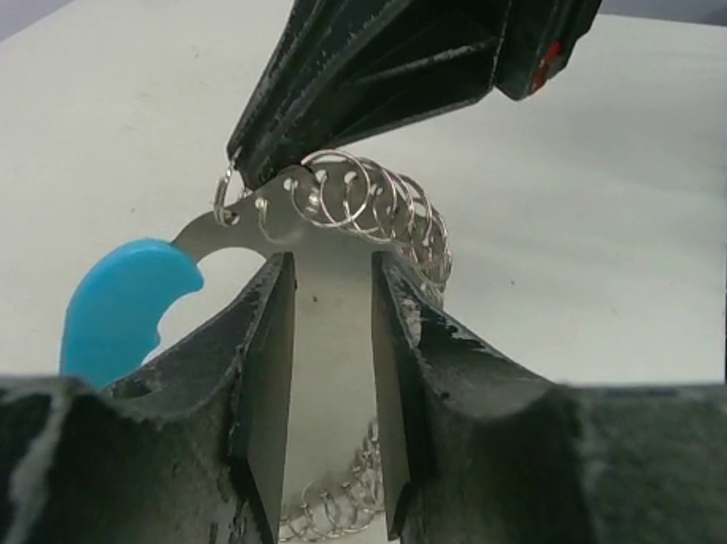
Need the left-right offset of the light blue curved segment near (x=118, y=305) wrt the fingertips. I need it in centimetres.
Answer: From here, 5.8cm left.
